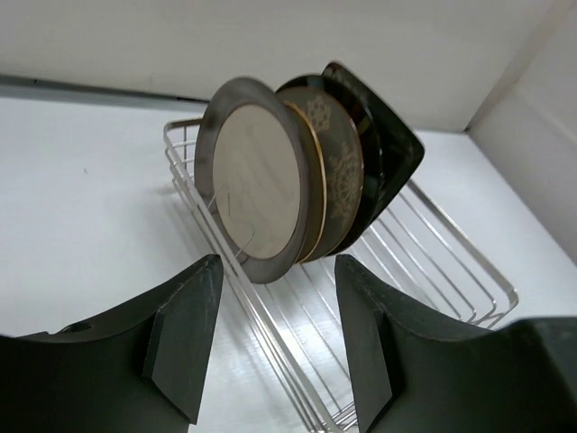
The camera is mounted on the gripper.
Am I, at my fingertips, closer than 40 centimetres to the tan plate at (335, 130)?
Yes
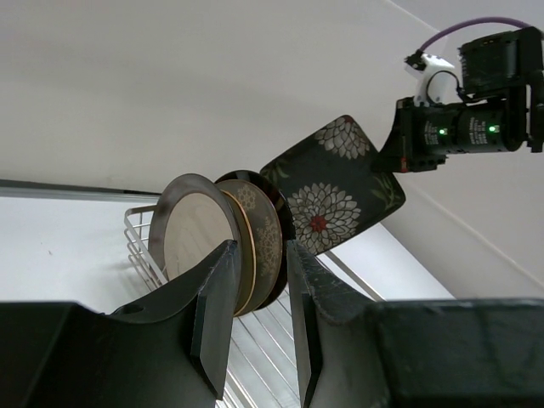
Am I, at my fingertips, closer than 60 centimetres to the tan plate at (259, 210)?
Yes
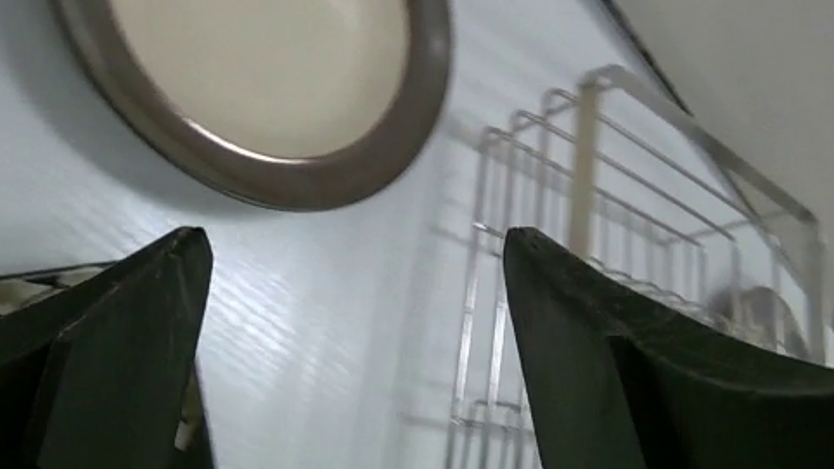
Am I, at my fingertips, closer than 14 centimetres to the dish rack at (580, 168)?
No
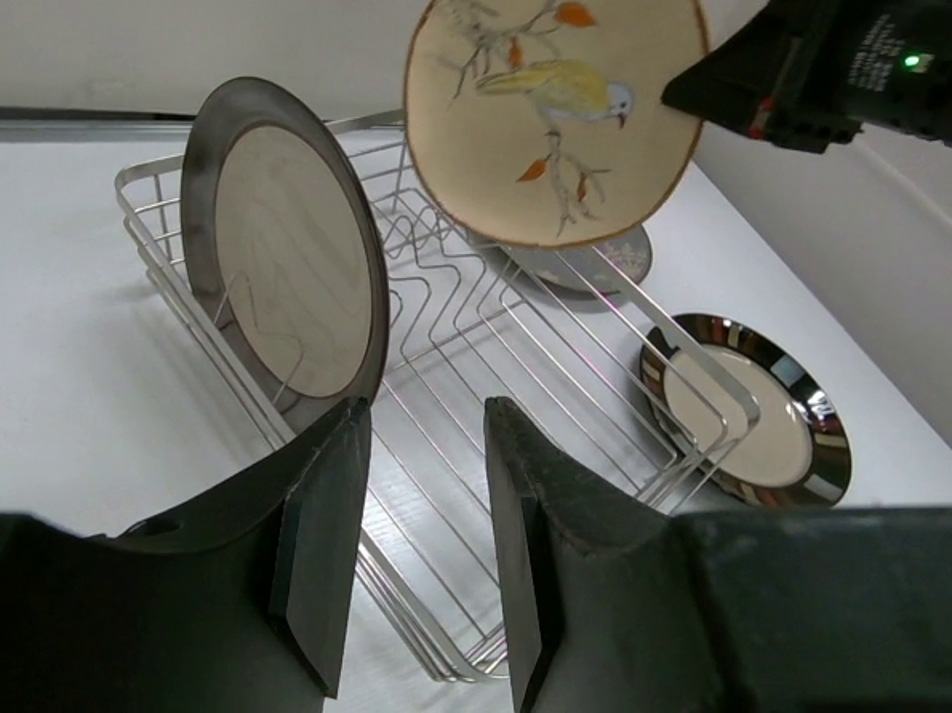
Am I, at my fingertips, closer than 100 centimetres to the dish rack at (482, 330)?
Yes
